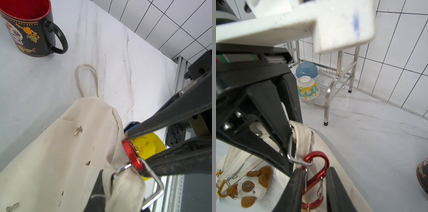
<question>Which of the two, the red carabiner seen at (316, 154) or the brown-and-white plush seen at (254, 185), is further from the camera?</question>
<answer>the brown-and-white plush</answer>
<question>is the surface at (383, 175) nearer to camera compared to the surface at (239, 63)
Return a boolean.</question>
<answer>false</answer>
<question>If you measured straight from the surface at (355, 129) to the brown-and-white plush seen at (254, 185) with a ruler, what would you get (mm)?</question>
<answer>344 millimetres</answer>
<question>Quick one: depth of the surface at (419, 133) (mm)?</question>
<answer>435 millimetres</answer>
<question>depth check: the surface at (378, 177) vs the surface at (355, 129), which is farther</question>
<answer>the surface at (355, 129)</answer>
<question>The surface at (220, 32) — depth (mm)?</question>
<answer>56 millimetres</answer>
